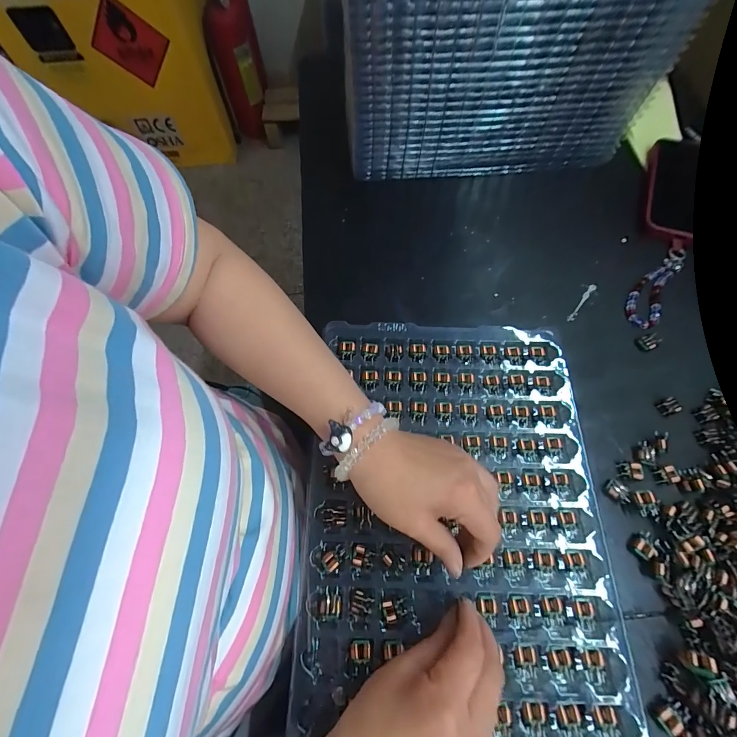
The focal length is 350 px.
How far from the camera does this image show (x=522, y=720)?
0.785ft

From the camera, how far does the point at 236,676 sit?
23.1 cm

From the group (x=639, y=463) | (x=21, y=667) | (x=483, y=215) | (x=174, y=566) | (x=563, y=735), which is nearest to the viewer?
(x=21, y=667)

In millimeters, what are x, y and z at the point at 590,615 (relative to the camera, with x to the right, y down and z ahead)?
(165, 184, 263)

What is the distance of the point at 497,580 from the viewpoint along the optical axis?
0.888 ft

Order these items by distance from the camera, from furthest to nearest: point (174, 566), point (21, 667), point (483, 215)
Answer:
1. point (483, 215)
2. point (174, 566)
3. point (21, 667)

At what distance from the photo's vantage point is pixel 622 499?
30.0 centimetres

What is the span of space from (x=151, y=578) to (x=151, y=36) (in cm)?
169.6

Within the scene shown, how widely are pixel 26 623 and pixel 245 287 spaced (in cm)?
20.4

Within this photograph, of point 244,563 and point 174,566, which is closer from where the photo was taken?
point 174,566

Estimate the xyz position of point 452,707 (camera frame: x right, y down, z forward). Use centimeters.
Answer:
(4.4, 17.7, 18.5)

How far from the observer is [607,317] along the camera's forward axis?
0.381 m

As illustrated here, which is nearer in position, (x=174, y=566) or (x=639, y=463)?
(x=174, y=566)

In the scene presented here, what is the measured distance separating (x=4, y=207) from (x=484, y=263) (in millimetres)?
394

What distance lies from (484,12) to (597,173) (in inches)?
9.94

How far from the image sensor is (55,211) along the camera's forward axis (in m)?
0.139

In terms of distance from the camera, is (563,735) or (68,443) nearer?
(68,443)

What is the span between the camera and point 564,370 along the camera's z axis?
34.1 centimetres

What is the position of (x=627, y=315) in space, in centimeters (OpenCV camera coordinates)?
(27.6, -5.6, 37.8)

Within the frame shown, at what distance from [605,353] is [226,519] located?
14.72 inches

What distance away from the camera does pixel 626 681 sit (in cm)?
24.2

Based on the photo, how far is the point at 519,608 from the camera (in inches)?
10.52

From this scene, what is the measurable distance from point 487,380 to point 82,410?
0.308 m
